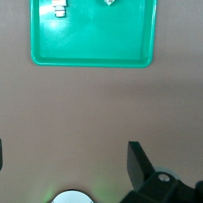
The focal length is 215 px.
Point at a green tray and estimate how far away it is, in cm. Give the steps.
Location: (93, 62)
Edge pixels: (29, 18), (155, 19)
Size in pixels = sqrt((155 - 29)**2 + (19 - 18)**2) = 126 px
Actual size ~ 33.9 cm
Distance from the camera = focal length * actual size / size in pixels = 215 * 33.9 / 126 = 57.8 cm
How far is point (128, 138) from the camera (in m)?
0.661
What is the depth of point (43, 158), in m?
0.683
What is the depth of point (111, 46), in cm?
60.8
